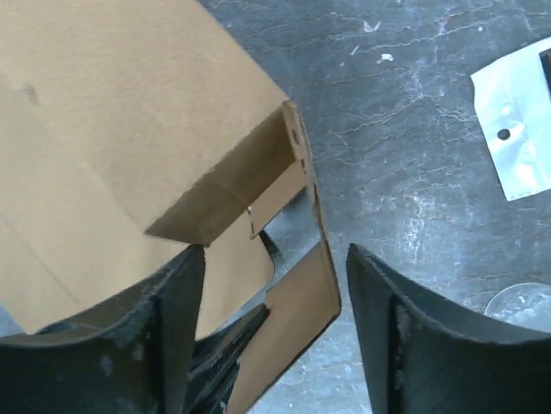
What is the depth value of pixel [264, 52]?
28.9 cm.
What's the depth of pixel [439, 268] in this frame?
28.5 cm.
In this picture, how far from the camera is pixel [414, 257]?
28.7 cm.
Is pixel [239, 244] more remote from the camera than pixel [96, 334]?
Yes.
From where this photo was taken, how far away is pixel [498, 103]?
25.7 cm.
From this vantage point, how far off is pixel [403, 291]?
9.6 cm.
